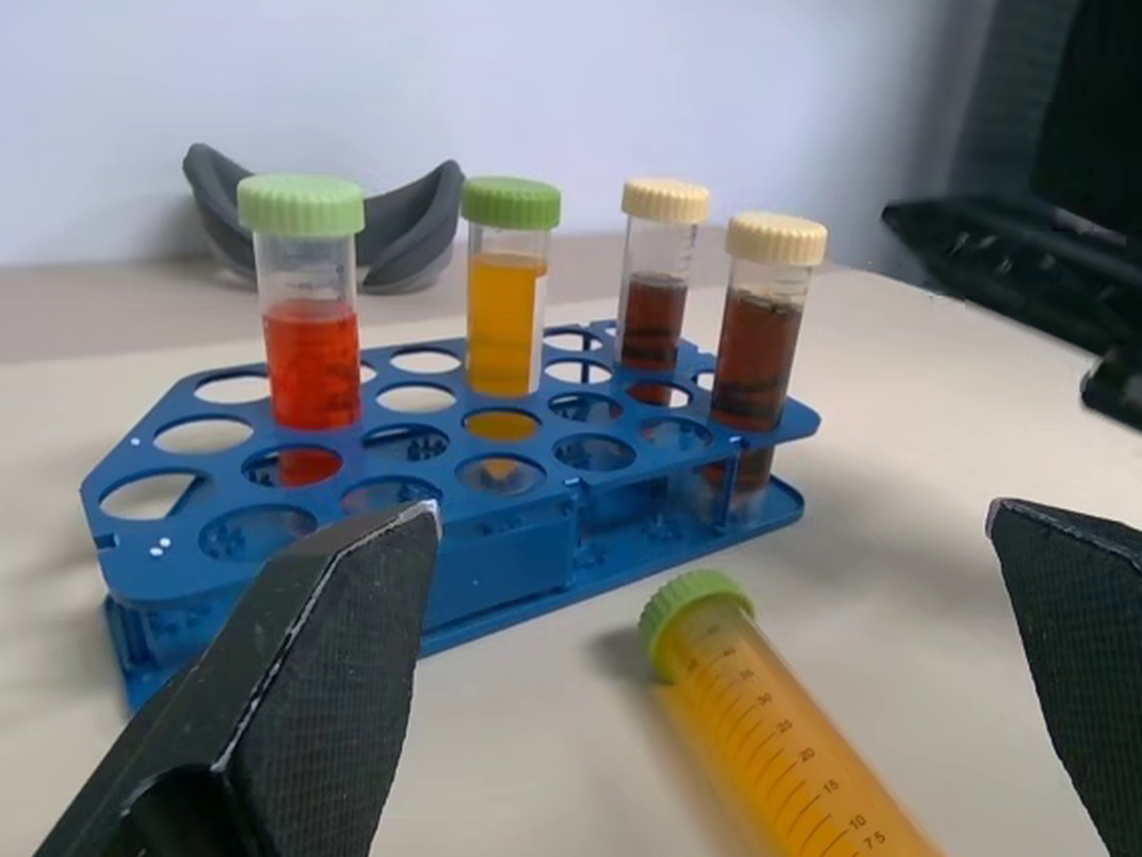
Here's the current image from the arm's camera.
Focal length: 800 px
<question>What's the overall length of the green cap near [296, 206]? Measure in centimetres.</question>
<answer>~3.5 cm</answer>
